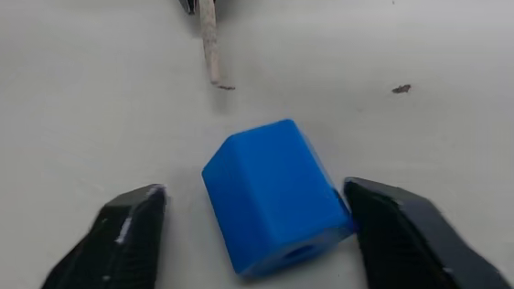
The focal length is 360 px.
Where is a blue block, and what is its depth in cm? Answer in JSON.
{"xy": [281, 212], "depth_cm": 8.0}
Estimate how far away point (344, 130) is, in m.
0.118
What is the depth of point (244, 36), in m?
0.138
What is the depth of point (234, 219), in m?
0.087
